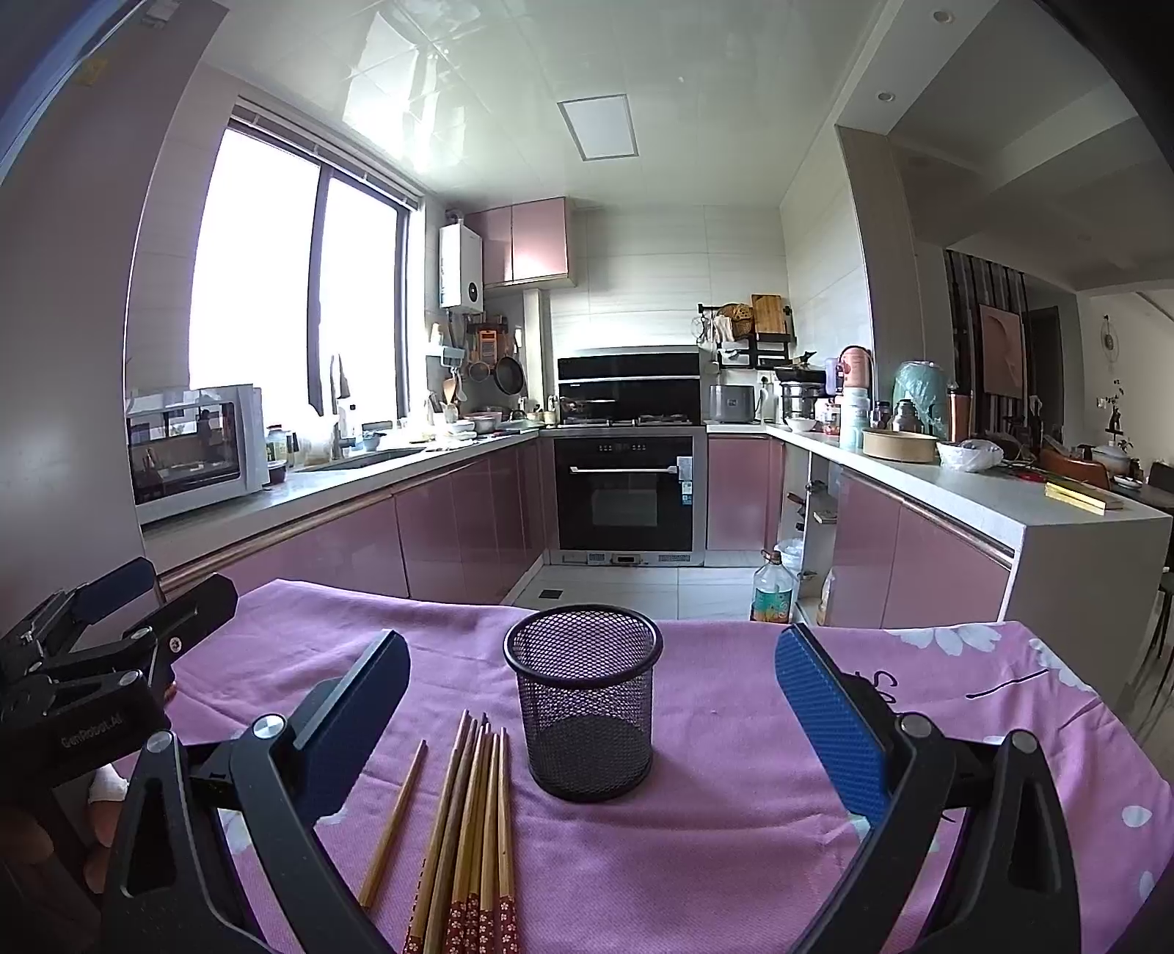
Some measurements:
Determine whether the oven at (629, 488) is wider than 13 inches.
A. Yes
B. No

A

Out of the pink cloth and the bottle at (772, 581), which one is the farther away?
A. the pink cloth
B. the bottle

B

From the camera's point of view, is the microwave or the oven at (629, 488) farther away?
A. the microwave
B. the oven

B

